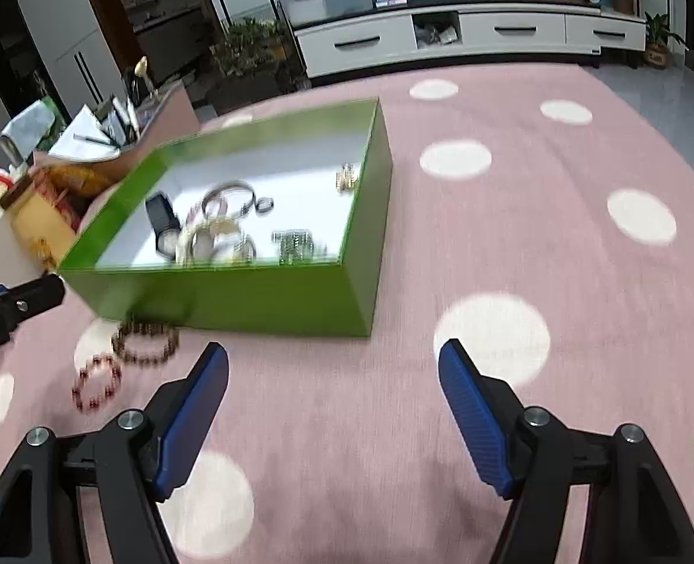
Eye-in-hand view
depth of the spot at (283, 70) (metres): 1.692
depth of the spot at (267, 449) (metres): 0.192
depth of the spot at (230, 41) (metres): 1.600
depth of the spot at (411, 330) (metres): 0.223
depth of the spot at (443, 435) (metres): 0.176
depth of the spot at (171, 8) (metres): 2.801
